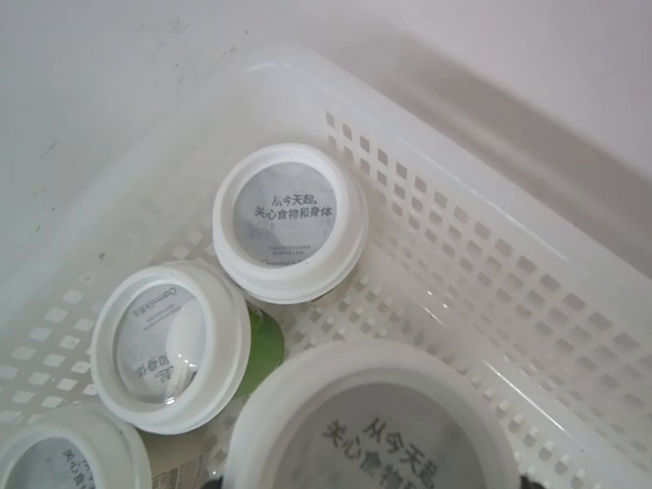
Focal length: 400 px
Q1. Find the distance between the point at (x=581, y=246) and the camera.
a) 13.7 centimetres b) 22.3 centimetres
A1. a

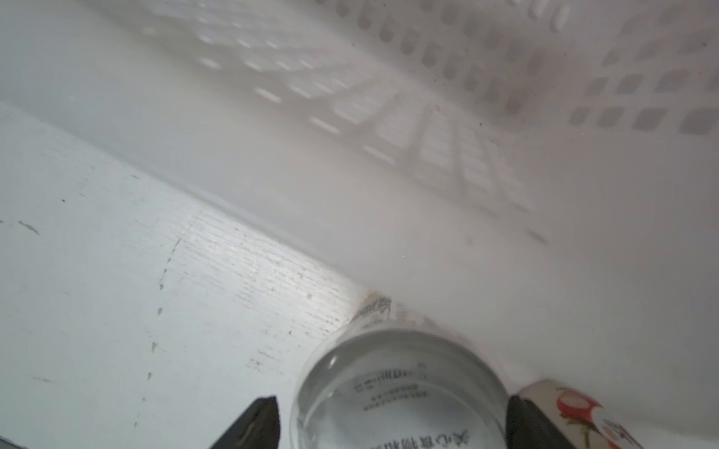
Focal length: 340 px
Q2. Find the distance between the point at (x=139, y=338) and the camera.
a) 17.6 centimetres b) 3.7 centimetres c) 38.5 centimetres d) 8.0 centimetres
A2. a

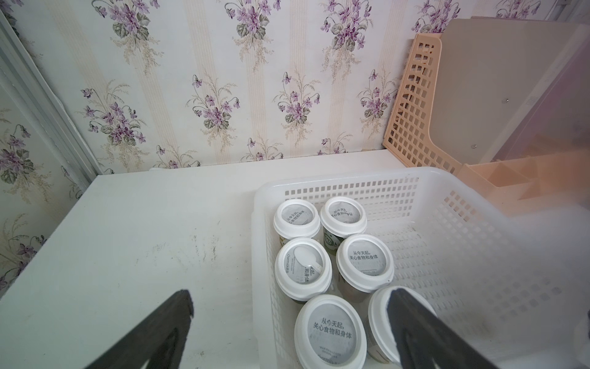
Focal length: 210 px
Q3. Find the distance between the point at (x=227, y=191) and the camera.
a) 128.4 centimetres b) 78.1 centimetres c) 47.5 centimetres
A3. c

